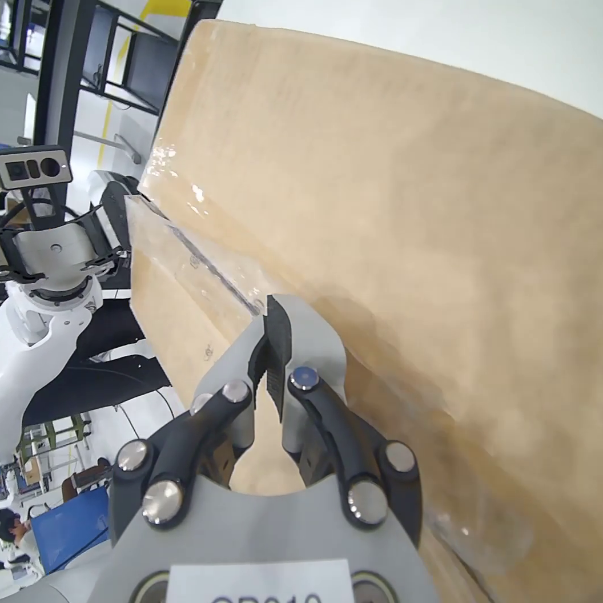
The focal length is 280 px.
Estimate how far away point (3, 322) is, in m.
0.353
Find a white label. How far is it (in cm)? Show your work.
Location: (300, 581)
Edge pixels: (169, 581), (351, 581)
Size in pixels = 351 - 169 = 182 px
True size ≈ 3.3 cm
Depth = focal length × true size / size in pixels = 280 × 3.3 / 182 = 5.1 cm
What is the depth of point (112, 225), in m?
0.240
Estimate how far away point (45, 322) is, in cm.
33.5
